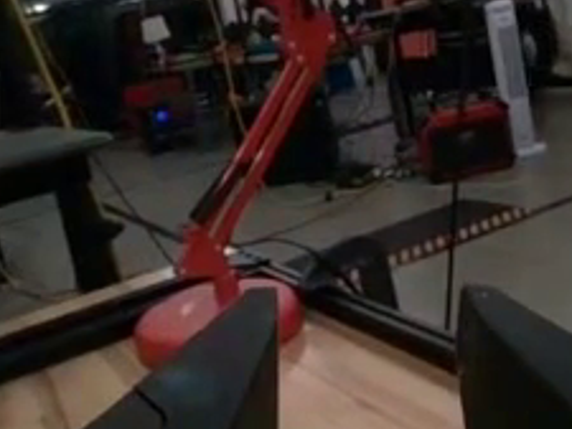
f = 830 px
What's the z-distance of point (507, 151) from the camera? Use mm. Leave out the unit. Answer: 4343
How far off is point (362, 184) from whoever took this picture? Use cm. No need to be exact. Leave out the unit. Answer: 464
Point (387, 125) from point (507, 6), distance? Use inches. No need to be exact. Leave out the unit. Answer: 41
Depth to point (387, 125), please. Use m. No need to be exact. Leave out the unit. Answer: 5.10
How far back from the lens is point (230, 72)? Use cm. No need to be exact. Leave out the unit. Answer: 518
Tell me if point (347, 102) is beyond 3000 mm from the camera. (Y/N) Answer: Y
